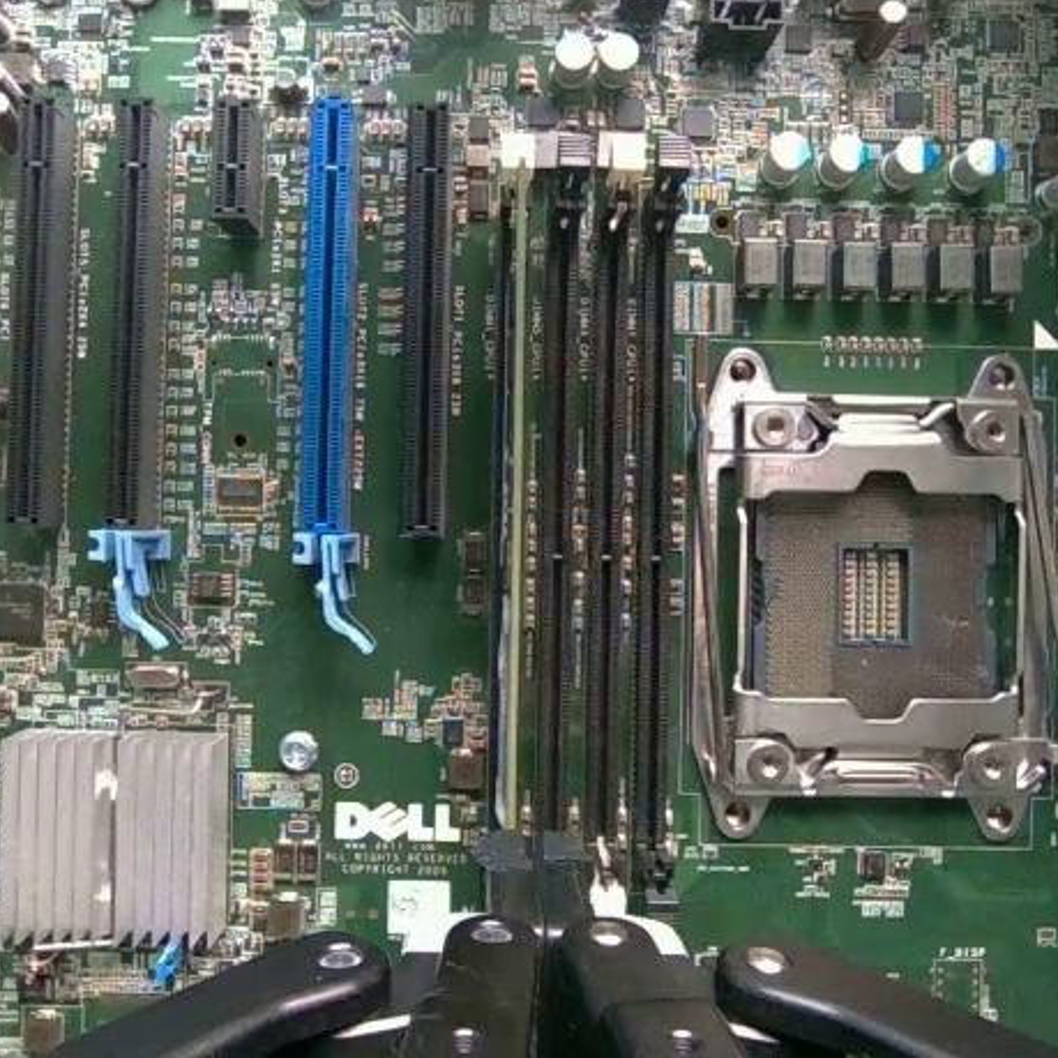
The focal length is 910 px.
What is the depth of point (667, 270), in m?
0.194
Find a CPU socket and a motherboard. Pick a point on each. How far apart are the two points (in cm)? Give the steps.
CPU socket: at (865, 540), depth: about 19.2 cm
Motherboard: at (404, 411), depth: about 19.3 cm
Difference across the image: about 10.2 cm
Depth difference = 19.3 - 19.2 = 0.1 cm
Total distance = sqrt(difference across the image^2 + depth difference^2) = sqrt(10.2^2 + 0.1^2) = 10.2 cm
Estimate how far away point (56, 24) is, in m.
0.198
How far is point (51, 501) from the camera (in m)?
0.189
